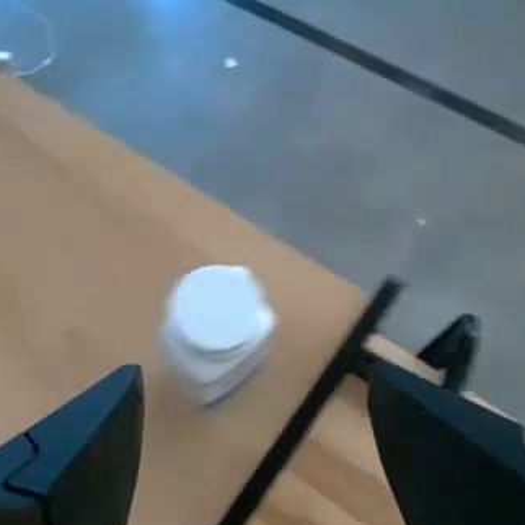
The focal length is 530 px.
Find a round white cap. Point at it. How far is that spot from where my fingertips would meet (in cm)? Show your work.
Where the fingertips would meet: at (265, 386), depth ≈ 10.9 cm
Round white cap: at (216, 302), depth ≈ 22.3 cm
Forward = object depth - fingertip depth = 22.3 - 10.9 = 11.4 cm
Right of the fingertips ≈ -1.0 cm
Down from the fingertips ≈ -1.6 cm
Total distance = √(forward² + right² + down²) = √(11.4² + (-1.0)² + (-1.6)²) = 11.6 cm
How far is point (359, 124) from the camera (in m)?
1.673
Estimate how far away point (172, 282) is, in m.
0.318
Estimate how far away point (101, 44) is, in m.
1.810
